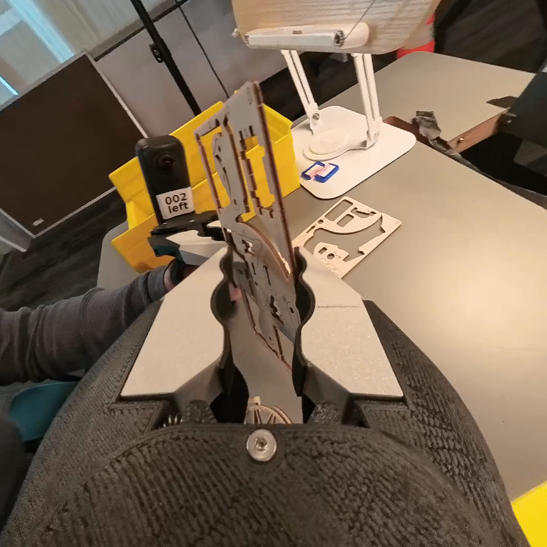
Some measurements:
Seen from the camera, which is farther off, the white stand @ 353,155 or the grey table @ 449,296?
the white stand
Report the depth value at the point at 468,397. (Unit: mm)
around 201 mm
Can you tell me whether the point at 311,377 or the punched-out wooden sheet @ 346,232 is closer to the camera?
the point at 311,377
